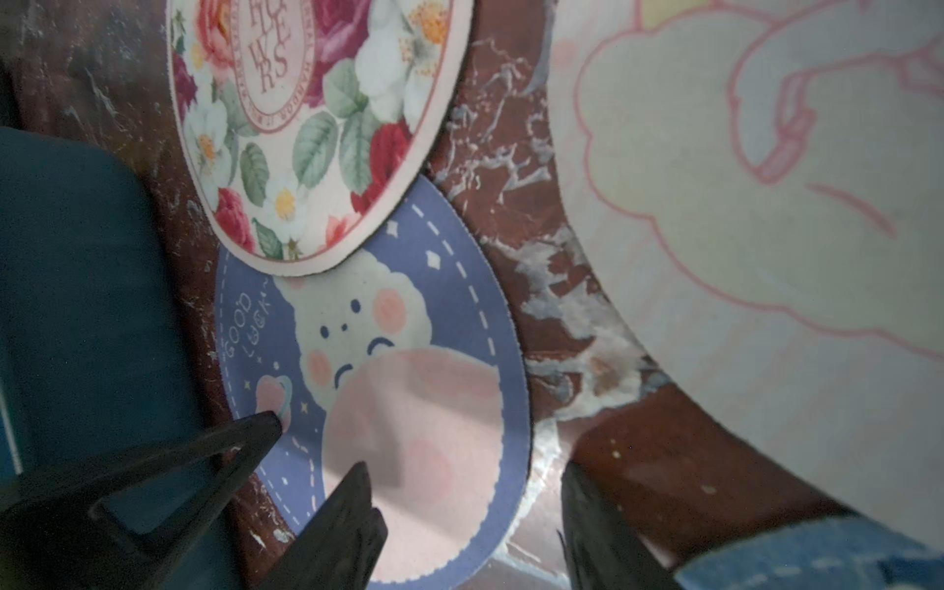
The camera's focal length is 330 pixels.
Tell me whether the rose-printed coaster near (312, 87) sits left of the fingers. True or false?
True.
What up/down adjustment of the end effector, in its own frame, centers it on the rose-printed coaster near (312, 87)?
9.6 centimeters up.
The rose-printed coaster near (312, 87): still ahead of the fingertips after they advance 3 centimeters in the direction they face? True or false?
True.
